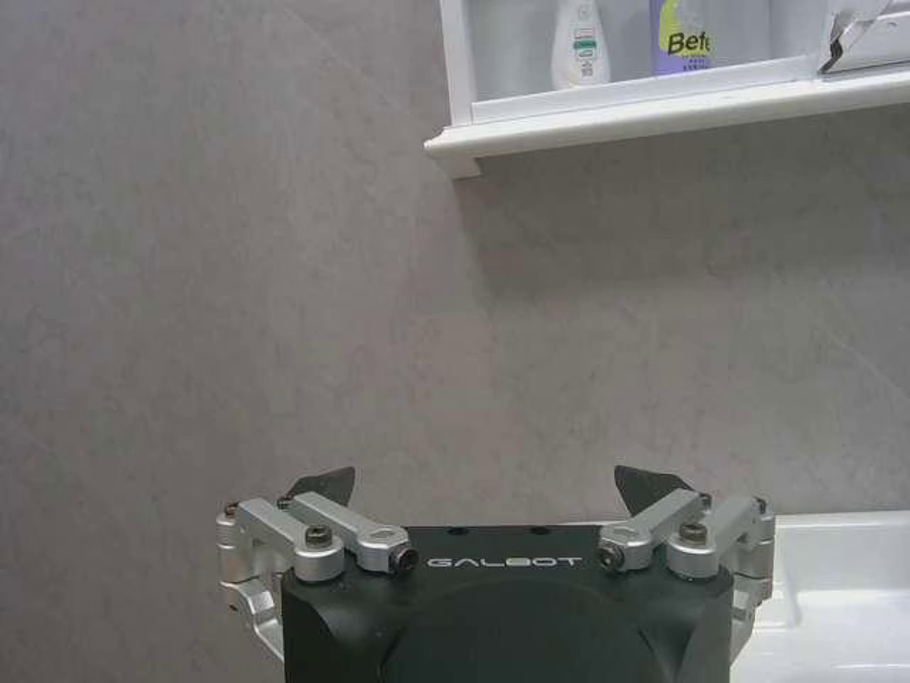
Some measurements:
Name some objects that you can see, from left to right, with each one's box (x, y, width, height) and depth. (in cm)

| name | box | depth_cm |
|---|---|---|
| white wall shelf | [425, 0, 485, 178] | 43.7 |
| white plastic bottle | [552, 0, 58, 90] | 44.5 |
| purple bottle | [651, 0, 61, 75] | 43.3 |
| white sink | [732, 512, 178, 171] | 49.9 |

